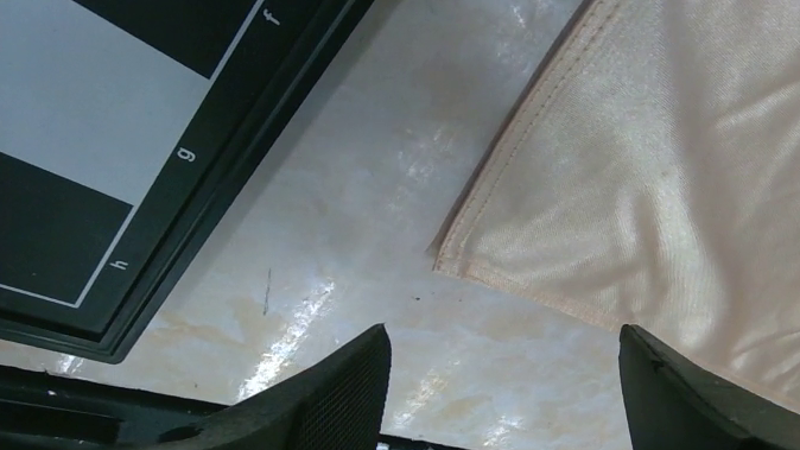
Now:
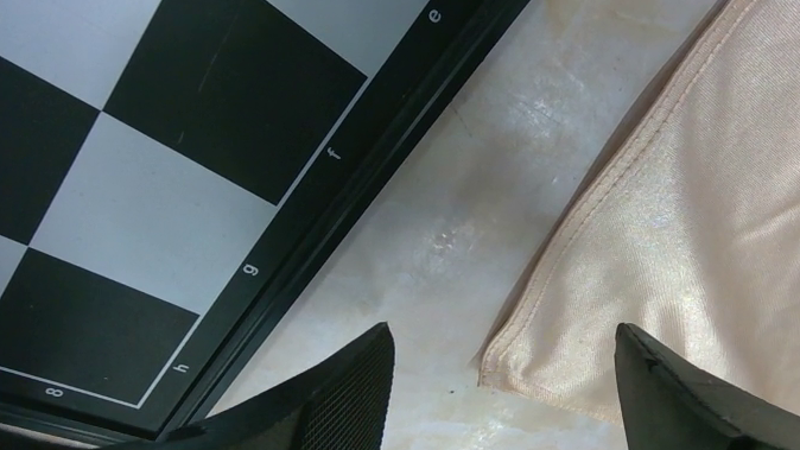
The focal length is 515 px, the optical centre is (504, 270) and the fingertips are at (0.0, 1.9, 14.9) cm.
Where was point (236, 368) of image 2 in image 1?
[181, 266]
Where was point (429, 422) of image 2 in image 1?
[395, 330]
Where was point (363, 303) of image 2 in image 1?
[320, 201]
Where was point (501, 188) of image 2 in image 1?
[466, 77]
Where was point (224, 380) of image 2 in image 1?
[170, 278]
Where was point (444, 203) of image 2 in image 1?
[404, 92]
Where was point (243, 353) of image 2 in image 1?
[188, 249]
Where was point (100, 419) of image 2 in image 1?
[35, 319]
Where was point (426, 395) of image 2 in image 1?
[391, 302]
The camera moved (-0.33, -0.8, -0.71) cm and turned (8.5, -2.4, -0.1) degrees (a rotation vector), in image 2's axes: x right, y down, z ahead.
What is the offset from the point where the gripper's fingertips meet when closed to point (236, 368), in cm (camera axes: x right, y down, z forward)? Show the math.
Same point in image 1: (181, 266)
Lens distortion: small
Without the rotation = (181, 266) rotated by (-8.5, 2.4, 0.1) degrees = (207, 341)
Disparity in x = 207 - 236 = -29 px
Pixels from centre = 207 - 504 = -297 px
Depth = (focal length × move right - pixels from centre × move ahead) / disparity = (515 × (-0.33) - (-297) × (-0.71)) / (-29) = (-169.95 - 210.87) / (-29) = -380.82 / (-29) = 13.1 cm
Right of the camera = (x - centre x) × depth / focal length = (236 - 504) × 13.1 / 515 = -6.8 cm
Down from the camera = (y - centre y) × depth / focal length = (368 - 270) × 13.1 / 515 = 2.5 cm
Offset = (right, down, depth) - fingertips = (-6.8, 2.5, 13.1) - (0.0, 1.9, 14.9) = (-6.8, 0.6, -1.8) cm
Between the fingers? no
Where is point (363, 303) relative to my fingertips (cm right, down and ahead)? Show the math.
Same point in image 1: (320, 201)
Lens distortion: small
Without the rotation = (320, 201) rotated by (-8.5, 2.4, 0.1) degrees = (346, 278)
Disparity in y = 278 - 303 = -25 px
Pixels from centre = 278 - 270 = 8 px
Depth = (focal length × move down - pixels from centre × move ahead) / disparity = (515 × (-0.8) - 8 × (-0.71)) / (-25) = (-412 - (-5.68)) / (-25) = -406.32 / (-25) = 16.3 cm
Right of the camera = (x - centre x) × depth / focal length = (363 - 504) × 16.3 / 515 = -4.5 cm
Down from the camera = (y - centre y) × depth / focal length = (303 - 270) × 16.3 / 515 = 1.0 cm
Offset = (right, down, depth) - fingertips = (-4.5, 1.0, 16.3) - (0.0, 1.9, 14.9) = (-4.5, -0.9, 1.4) cm
Between the fingers? no
